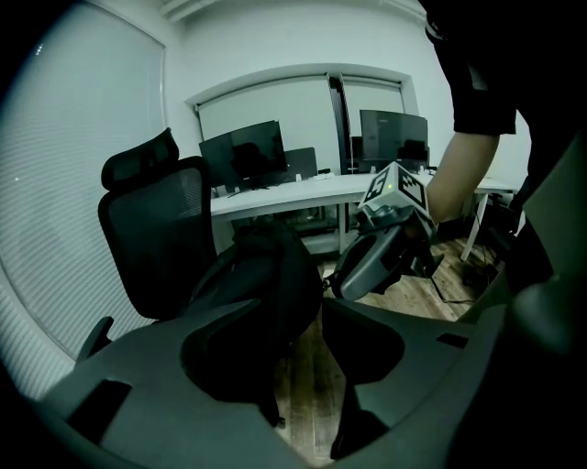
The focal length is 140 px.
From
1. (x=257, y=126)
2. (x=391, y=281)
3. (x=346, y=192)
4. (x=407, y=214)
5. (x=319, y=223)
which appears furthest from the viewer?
(x=319, y=223)

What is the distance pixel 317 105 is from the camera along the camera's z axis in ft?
3.465

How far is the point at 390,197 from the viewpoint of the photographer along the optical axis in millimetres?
145

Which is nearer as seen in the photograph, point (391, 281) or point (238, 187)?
point (391, 281)

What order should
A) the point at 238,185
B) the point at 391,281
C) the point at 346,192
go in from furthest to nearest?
the point at 238,185, the point at 346,192, the point at 391,281

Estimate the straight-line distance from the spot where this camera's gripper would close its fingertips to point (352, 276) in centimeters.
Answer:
5.8

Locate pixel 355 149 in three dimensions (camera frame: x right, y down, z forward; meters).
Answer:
(0.635, -0.847, 1.253)

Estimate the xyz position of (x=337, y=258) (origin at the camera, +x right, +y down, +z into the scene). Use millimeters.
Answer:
(475, 301, 1449)

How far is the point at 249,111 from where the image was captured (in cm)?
105.7

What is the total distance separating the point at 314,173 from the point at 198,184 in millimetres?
917

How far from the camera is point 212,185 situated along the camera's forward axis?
1021 millimetres

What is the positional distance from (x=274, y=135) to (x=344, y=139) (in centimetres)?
83.5

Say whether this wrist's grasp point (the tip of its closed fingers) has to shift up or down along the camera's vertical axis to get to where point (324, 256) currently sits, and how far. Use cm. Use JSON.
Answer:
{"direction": "down", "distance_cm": 23.1}

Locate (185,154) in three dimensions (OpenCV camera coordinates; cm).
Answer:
(-96.0, -68.2, 95.1)

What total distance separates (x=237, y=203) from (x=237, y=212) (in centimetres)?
5.8

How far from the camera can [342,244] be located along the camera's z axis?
1.440 meters

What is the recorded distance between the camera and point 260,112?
1067mm

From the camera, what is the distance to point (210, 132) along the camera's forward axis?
111.7 centimetres

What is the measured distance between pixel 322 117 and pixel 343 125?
0.843 feet

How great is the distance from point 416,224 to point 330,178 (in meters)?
0.997

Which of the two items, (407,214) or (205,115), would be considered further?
(205,115)

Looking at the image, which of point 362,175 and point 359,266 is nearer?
point 359,266

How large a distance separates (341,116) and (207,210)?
1.550m

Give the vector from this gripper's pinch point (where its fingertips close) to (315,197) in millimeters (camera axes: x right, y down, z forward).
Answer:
(89, -203, 491)

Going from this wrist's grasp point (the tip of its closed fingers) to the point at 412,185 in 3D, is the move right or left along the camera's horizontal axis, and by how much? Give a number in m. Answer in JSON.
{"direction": "right", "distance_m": 0.143}

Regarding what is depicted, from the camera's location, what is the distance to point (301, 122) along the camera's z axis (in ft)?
3.708

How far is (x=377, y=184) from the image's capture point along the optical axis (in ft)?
0.592
